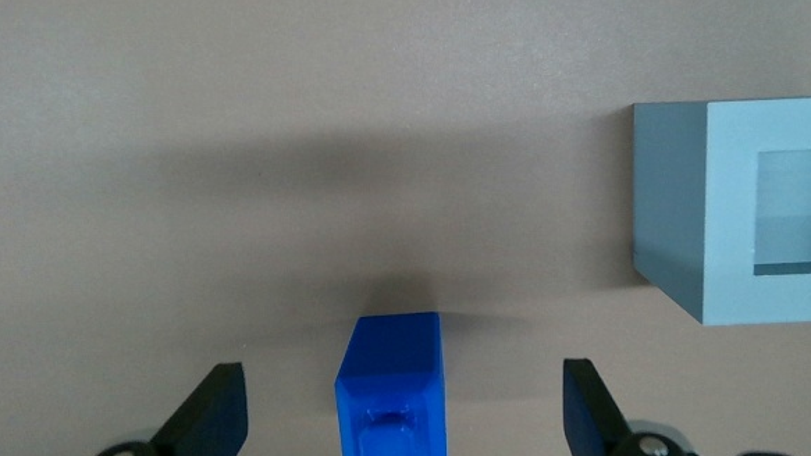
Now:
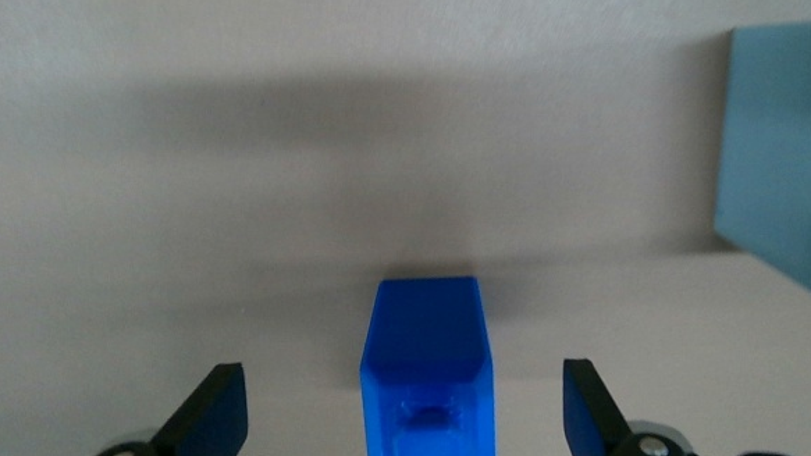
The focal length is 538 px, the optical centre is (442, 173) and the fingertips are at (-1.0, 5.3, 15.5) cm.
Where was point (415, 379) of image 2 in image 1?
[378, 390]
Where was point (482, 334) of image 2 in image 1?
[436, 355]
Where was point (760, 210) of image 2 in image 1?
[656, 250]
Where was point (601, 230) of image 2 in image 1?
[539, 270]
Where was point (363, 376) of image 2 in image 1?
[337, 389]
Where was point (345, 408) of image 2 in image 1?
[328, 429]
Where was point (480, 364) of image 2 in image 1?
[430, 378]
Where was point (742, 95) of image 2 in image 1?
[642, 158]
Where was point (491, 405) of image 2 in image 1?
[440, 412]
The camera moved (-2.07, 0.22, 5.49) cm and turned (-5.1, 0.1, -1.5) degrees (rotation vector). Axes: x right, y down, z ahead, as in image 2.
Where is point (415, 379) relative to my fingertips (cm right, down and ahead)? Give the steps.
Same point in image 1: (378, 390)
Lens distortion: small
Corrected for the turn = (378, 390) rotated by (5.1, -0.1, 1.5) degrees = (374, 334)
Shift in y = 334 - 379 = -45 px
Pixels from centre = 334 - 173 = 161 px
Depth = (focal length * move down - pixels from centre * move ahead) / shift = (538 * 0.22 - 161 * 5.49) / (-45) = (118.36 - 883.89) / (-45) = -765.53 / (-45) = 17.0 cm
Right of the camera = (x - centre x) * depth / focal length = (415 - 442) * 17.0 / 538 = -0.9 cm
Down from the camera = (y - centre y) * depth / focal length = (379 - 173) * 17.0 / 538 = 6.5 cm
Offset = (right, down, depth) - fingertips = (-0.9, 6.5, 17.0) - (-1.0, 5.3, 15.5) = (0.1, 1.2, 1.5) cm
Between the fingers? maybe
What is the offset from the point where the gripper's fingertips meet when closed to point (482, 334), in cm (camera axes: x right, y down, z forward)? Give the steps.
Same point in image 1: (436, 355)
Lens distortion: small
Corrected for the turn = (436, 355) rotated by (5.1, -0.1, 1.5) degrees = (431, 303)
Shift in x = 431 - 482 = -51 px
Pixels from centre = 431 - 442 = -11 px
Depth = (focal length * move right - pixels from centre * move ahead) / shift = (538 * (-2.07) - (-11) * 5.49) / (-51) = (-1113.66 - (-60.39)) / (-51) = -1053.27 / (-51) = 20.7 cm
Right of the camera = (x - centre x) * depth / focal length = (482 - 442) * 20.7 / 538 = 1.5 cm
Down from the camera = (y - centre y) * depth / focal length = (334 - 173) * 20.7 / 538 = 6.2 cm
Offset = (right, down, depth) - fingertips = (1.5, 6.2, 20.7) - (-1.0, 5.3, 15.5) = (2.5, 0.9, 5.2) cm
Between the fingers? no
